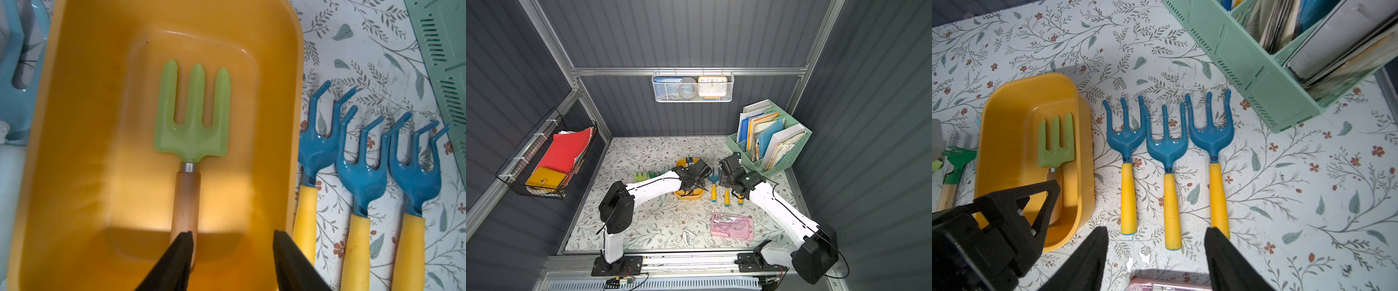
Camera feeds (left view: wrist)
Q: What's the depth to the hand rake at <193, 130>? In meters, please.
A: 0.165 meters
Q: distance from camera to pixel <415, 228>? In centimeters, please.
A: 20.1 centimeters
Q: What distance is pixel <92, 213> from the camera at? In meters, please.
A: 0.141 meters
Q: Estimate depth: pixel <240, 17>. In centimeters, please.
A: 15.2 centimeters
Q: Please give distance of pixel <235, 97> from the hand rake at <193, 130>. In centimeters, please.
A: 5.7 centimeters
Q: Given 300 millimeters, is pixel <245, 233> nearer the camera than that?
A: Yes
